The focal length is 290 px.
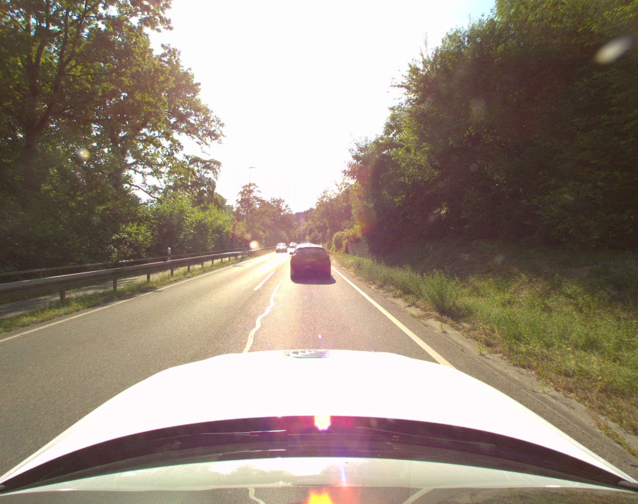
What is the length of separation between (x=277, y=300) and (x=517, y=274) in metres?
5.87

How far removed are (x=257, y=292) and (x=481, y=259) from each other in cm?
695

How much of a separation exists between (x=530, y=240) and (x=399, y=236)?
33.5 ft

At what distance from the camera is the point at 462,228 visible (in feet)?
41.4

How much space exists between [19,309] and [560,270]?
12498 millimetres

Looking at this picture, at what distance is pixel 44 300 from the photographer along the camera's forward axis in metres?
8.03

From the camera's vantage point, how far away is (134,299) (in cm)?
788

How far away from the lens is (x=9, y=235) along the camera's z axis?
347 inches

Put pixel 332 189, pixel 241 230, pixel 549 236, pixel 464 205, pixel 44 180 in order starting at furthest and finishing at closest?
pixel 332 189, pixel 241 230, pixel 44 180, pixel 464 205, pixel 549 236

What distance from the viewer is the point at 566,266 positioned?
662cm

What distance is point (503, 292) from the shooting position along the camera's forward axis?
6921 mm

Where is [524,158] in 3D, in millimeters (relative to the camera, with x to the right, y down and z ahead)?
(5055, -2290, 7410)

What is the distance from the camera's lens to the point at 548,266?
695cm

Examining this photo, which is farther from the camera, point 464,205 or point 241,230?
point 241,230

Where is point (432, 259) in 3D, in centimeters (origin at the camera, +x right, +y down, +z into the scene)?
(447, 26, 1184)

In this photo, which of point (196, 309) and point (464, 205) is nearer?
point (196, 309)

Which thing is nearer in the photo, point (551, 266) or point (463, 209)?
point (551, 266)

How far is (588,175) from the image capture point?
237 inches

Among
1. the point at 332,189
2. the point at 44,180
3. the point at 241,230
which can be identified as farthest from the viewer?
the point at 332,189

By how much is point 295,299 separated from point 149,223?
45.2 ft

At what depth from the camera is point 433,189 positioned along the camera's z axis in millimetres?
11488

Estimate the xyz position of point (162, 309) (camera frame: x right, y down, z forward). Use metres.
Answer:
(-3.71, 1.33, 6.68)

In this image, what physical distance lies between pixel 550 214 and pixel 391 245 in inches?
467
